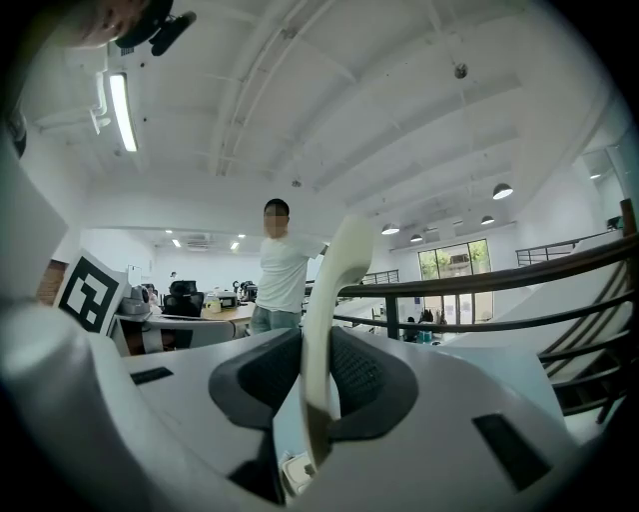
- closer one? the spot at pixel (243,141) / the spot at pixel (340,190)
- The spot at pixel (243,141)
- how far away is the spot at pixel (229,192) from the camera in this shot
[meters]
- Around 3.05 meters
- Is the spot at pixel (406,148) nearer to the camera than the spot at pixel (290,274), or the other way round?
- The spot at pixel (290,274)
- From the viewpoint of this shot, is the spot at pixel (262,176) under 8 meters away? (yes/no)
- Yes
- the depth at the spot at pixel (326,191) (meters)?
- Around 4.39 meters
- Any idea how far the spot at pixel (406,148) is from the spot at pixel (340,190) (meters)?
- Around 2.16 meters
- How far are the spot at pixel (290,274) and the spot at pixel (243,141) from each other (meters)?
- Around 2.80 meters
